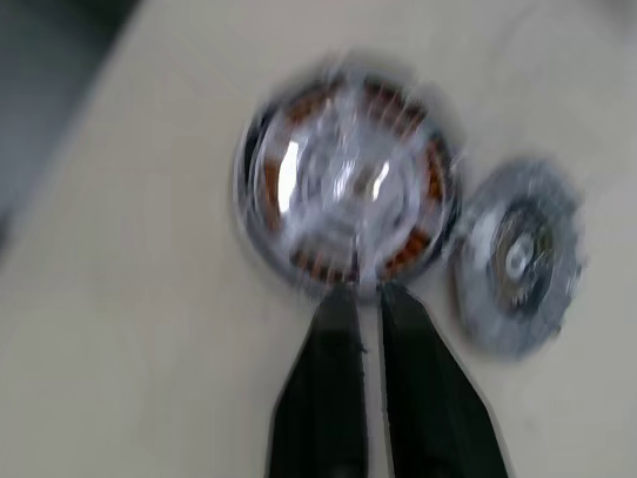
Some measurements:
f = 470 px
Euclidean the spot at pixel (x=236, y=269)–the silvery spoked rotor at (x=346, y=183):
51 mm
depth to the silvery spoked rotor at (x=346, y=183):
173 mm
the spot at pixel (x=407, y=156) depth:
179 mm
the spot at pixel (x=236, y=269) depth from viewpoint:
168 mm
distance from the spot at pixel (x=373, y=182) to the spot at pixel (x=407, y=156):
18 mm
